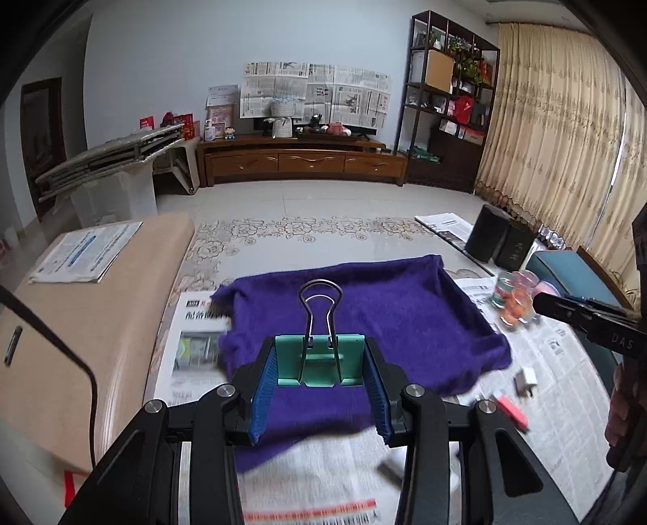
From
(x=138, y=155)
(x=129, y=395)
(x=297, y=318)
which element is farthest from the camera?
(x=138, y=155)

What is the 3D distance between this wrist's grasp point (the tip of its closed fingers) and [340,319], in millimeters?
192

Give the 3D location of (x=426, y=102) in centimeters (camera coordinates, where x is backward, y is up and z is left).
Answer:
(-178.5, 174.1, -103.5)

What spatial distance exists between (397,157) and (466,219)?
808mm

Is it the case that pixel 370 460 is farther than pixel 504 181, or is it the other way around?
pixel 504 181

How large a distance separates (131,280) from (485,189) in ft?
9.942

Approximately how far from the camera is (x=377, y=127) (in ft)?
6.064

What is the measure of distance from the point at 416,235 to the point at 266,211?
115.5 centimetres

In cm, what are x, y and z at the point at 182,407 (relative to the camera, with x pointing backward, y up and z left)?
(-6.8, -4.3, 4.7)

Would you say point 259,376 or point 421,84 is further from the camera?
point 421,84

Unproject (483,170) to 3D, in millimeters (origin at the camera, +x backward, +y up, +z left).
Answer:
(-2129, 1237, -1824)

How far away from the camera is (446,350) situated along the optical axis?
11.42 inches

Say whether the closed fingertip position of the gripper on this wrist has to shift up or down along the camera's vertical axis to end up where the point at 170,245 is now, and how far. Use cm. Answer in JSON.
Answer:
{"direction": "up", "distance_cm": 9.7}

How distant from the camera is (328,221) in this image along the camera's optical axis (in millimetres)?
539

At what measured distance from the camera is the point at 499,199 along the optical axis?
2047 mm

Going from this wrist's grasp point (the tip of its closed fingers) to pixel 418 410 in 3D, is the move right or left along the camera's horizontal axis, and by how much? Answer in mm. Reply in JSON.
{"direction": "right", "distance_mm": 30}

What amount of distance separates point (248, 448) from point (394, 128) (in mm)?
2660

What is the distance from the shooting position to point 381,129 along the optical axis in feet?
6.657

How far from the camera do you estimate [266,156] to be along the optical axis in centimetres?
175.3

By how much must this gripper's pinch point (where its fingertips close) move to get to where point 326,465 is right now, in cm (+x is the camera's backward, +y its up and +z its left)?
(-5.4, -13.6, -0.7)

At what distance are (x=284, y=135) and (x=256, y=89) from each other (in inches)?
19.00

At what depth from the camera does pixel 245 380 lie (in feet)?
0.261

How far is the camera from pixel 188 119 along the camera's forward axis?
1.490 m

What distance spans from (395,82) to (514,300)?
2.445 m

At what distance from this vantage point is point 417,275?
0.388 metres

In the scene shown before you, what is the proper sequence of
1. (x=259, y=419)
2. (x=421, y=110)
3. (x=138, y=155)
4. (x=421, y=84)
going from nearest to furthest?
(x=259, y=419) → (x=138, y=155) → (x=421, y=84) → (x=421, y=110)

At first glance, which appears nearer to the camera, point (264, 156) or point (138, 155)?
point (138, 155)
